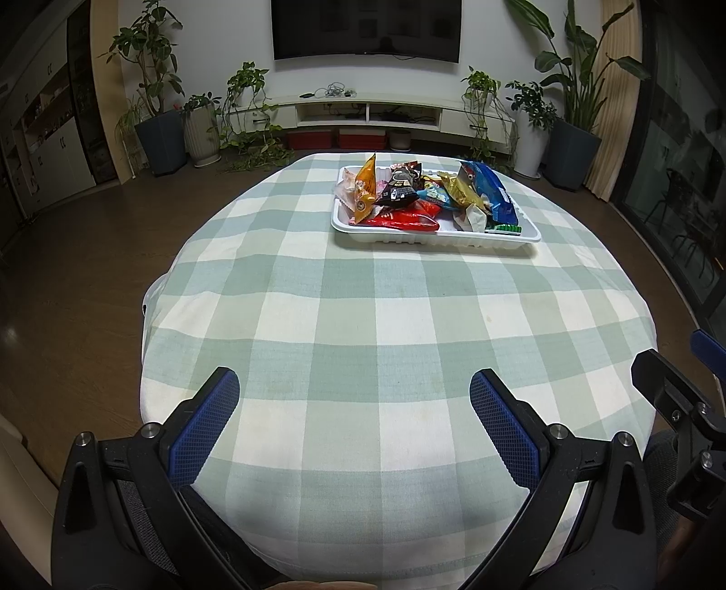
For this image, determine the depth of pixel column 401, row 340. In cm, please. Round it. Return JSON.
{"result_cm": 24}

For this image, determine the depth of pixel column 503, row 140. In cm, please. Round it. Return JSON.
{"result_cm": 162}

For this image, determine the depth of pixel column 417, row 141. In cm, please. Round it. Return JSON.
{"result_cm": 196}

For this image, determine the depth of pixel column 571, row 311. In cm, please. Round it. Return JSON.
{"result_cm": 25}

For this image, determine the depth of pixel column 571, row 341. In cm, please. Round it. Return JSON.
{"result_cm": 23}

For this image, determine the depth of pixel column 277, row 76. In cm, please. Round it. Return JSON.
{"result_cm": 164}

